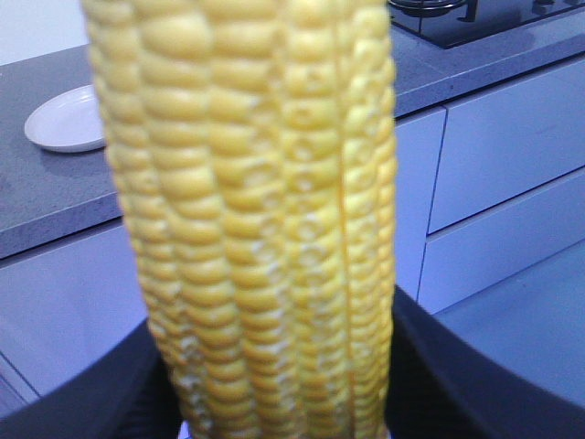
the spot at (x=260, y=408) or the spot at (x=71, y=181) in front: spot at (x=260, y=408)
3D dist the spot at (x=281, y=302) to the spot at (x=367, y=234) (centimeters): 1.9
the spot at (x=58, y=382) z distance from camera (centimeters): 80.1
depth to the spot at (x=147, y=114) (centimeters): 6.9
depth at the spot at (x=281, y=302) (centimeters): 7.9
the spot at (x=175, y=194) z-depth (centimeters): 7.2
